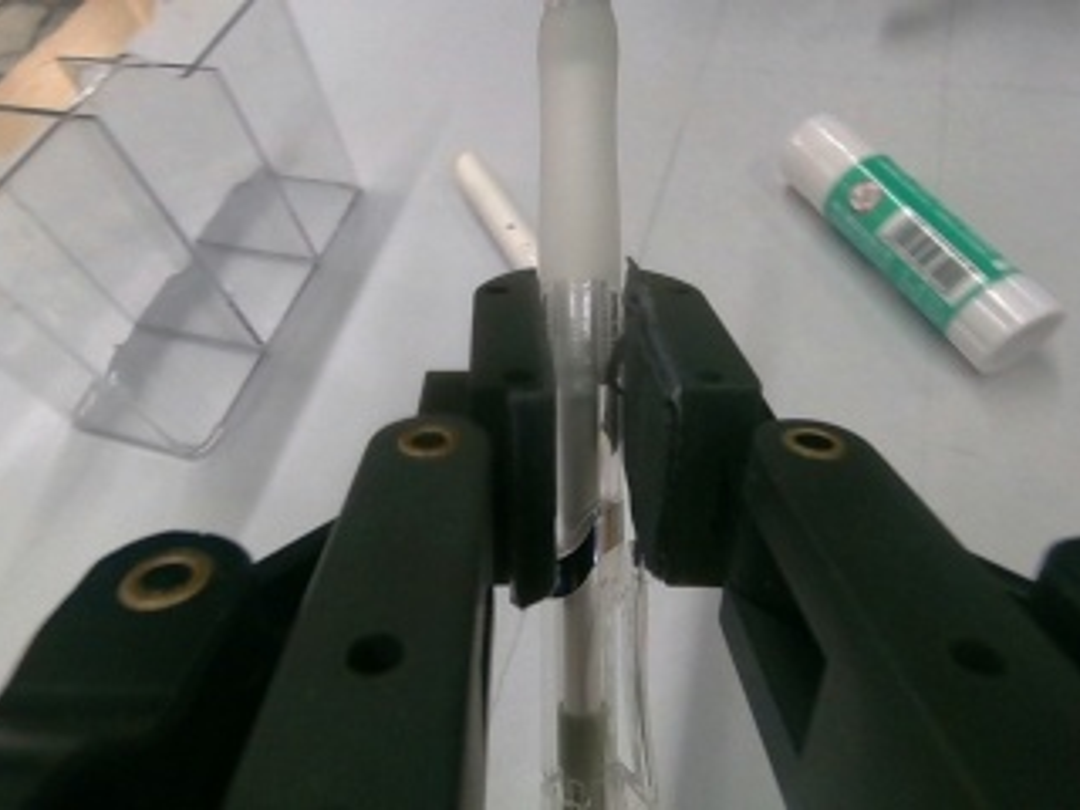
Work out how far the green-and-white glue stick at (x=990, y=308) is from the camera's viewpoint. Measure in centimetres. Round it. 19 cm
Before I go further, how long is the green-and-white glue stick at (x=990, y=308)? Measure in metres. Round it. 0.10 m
